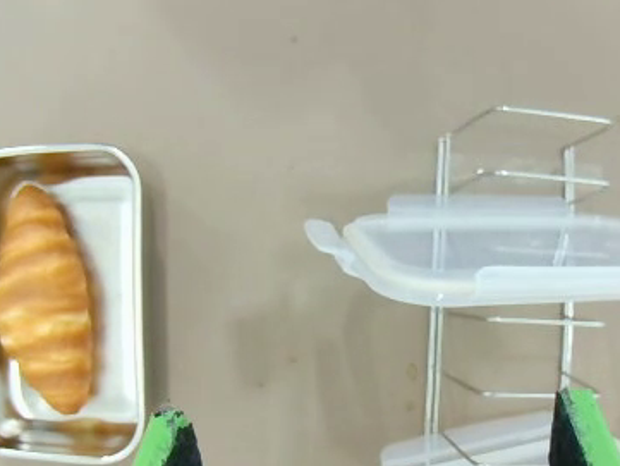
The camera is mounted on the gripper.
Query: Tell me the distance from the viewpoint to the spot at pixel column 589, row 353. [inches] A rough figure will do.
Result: About 15 inches.
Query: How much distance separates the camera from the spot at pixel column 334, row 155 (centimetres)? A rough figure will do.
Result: About 40 centimetres.
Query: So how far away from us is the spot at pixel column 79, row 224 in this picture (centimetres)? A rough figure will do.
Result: About 40 centimetres.
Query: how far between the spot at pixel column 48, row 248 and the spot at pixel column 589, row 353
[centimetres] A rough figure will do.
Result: About 36 centimetres.
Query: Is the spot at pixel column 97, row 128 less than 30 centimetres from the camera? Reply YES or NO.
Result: NO.
